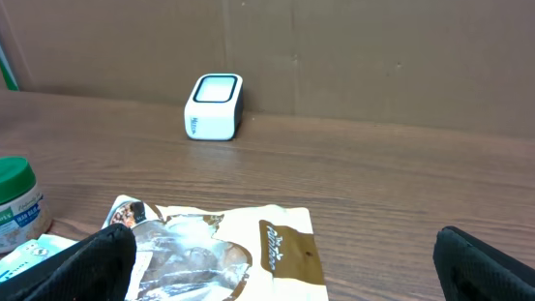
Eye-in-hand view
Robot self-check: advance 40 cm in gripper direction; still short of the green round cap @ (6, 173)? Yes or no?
no
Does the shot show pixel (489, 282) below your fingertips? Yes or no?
Yes.
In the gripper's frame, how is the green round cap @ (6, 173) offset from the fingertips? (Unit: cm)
Move 29.0 cm to the left, 10.7 cm down and 19.7 cm forward.
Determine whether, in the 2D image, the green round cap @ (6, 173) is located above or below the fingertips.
The green round cap @ (6, 173) appears above the fingertips in the 2D image.
